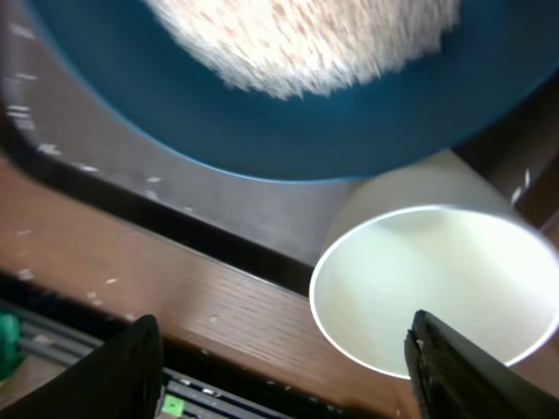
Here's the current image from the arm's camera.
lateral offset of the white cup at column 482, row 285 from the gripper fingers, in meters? right by 0.078 meters
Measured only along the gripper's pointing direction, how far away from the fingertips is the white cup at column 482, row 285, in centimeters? ~4.7 centimeters
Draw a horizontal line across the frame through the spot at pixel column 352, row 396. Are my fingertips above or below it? above
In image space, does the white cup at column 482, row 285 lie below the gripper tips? no
